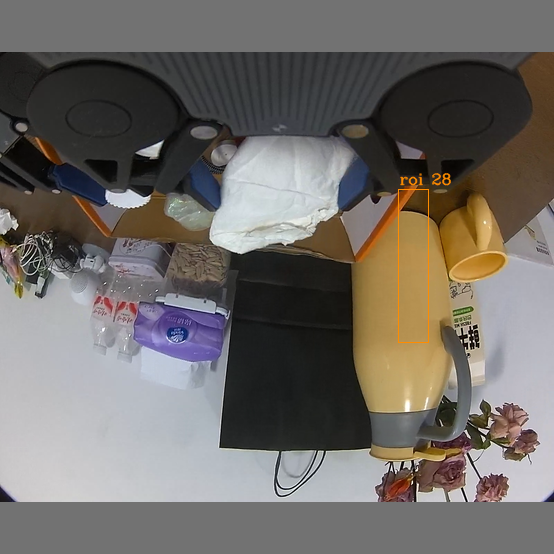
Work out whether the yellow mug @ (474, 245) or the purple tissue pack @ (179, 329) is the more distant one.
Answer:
the purple tissue pack
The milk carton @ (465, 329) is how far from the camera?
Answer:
0.337 m
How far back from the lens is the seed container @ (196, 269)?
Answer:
0.397 m
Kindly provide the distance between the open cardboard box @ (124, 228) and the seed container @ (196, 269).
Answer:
0.136 m
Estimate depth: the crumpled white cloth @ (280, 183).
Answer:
0.133 m
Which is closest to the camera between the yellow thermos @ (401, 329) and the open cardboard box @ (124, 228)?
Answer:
the yellow thermos
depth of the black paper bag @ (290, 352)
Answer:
0.381 m
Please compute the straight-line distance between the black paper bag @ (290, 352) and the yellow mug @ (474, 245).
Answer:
0.302 m
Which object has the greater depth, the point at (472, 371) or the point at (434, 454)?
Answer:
the point at (472, 371)
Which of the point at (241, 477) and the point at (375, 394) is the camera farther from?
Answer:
the point at (241, 477)
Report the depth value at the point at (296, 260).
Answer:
0.437 m
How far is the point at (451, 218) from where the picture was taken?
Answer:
0.294 m
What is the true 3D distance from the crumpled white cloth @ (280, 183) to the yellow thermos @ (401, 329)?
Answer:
0.216 m
